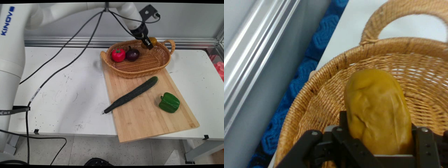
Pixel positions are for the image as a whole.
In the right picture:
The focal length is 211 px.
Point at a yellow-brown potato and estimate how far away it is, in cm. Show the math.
Position in the image: (377, 112)
Edge pixels: (347, 118), (408, 108)
Size in the image = √((408 − 347)² + (118 − 108)²) = 62 px
Physical size ≈ 4.1 cm
Depth = focal length × physical size ÷ size in the image = 211 × 4.1 ÷ 62 = 14.0 cm
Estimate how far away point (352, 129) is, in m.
0.136
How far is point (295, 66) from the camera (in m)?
0.638
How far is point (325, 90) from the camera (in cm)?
26.2
